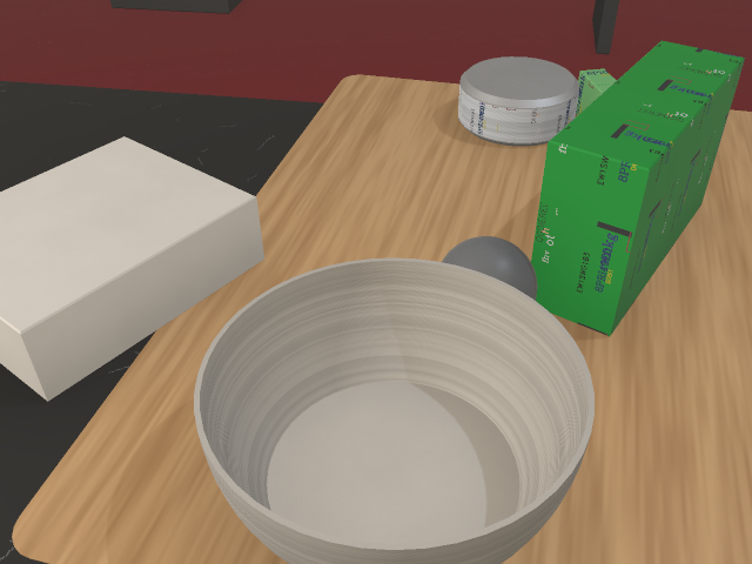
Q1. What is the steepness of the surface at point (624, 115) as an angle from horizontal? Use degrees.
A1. roughly 0 deg

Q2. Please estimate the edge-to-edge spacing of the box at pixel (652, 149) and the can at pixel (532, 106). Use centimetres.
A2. roughly 6.7 cm

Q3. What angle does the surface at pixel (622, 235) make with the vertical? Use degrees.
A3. roughly 0 deg

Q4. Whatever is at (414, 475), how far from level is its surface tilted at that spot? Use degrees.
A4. roughly 0 deg

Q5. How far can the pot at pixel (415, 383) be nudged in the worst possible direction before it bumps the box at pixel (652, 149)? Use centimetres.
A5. roughly 6.0 cm

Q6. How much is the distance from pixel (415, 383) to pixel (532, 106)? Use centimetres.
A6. roughly 24.9 cm

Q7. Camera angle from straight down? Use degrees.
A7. roughly 52 deg

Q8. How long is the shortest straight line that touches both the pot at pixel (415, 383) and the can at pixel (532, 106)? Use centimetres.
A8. roughly 22.4 cm

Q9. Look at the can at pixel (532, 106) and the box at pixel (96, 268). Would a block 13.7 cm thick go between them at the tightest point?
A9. yes

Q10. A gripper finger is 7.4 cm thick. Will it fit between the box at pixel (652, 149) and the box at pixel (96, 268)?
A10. yes

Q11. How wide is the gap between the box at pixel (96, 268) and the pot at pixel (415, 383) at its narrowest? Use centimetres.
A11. roughly 7.9 cm

